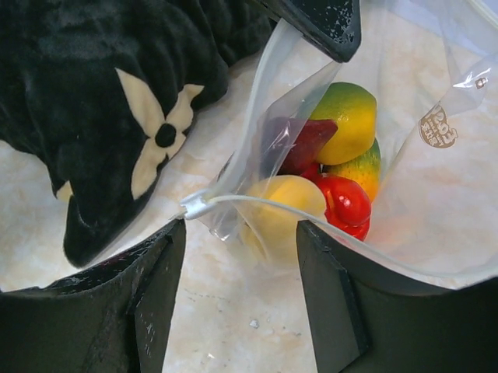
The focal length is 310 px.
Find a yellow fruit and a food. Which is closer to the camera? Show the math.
Yellow fruit: pixel (346, 104), depth ≈ 25.0 cm
Food: pixel (362, 170), depth ≈ 28.3 cm
Compare the depths: 25.0 < 28.3
Closer: yellow fruit
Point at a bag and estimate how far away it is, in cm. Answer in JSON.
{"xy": [433, 232], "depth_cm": 34.3}
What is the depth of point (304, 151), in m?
0.223
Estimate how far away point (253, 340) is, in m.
0.293
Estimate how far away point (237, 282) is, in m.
0.319
